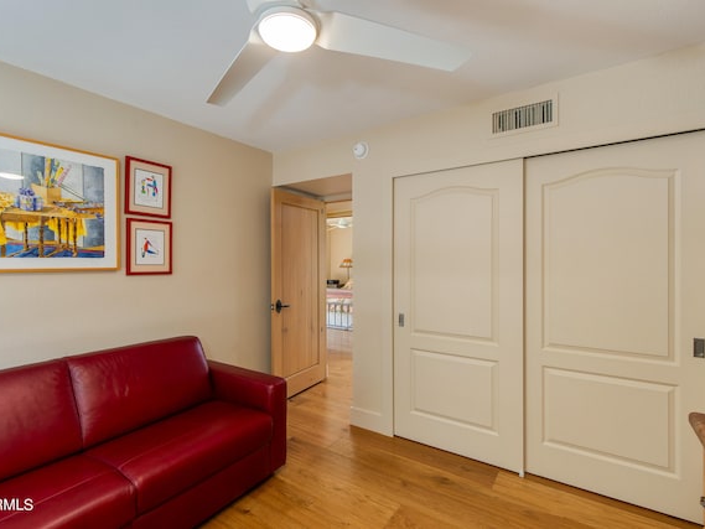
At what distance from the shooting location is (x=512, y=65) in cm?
195

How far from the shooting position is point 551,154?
2.17 m

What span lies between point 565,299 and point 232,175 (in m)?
2.71

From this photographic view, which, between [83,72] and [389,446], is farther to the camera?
[389,446]

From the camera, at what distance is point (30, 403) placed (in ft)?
5.23

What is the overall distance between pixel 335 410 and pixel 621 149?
9.30 ft

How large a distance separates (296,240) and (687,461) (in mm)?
3121

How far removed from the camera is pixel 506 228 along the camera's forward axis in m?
2.28

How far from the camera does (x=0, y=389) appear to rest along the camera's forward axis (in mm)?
1534

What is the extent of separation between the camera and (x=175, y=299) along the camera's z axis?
103 inches

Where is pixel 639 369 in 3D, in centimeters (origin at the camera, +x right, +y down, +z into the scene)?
(156, 57, 195)

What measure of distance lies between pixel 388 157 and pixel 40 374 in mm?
2521

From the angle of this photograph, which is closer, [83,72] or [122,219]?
[83,72]

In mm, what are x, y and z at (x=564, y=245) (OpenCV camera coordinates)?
(1275, -112, 2142)

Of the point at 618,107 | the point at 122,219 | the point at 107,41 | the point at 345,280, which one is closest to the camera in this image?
the point at 107,41

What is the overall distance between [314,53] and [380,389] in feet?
7.75

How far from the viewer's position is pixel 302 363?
11.9 ft

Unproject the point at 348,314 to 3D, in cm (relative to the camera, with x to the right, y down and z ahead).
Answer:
(-8, 92, 647)

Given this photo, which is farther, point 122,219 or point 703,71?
point 122,219

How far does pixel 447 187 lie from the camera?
251 centimetres

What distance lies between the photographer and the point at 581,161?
2087mm

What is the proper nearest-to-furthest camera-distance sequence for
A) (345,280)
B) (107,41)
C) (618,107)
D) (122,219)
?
(107,41) → (618,107) → (122,219) → (345,280)

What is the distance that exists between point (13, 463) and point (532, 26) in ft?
9.99
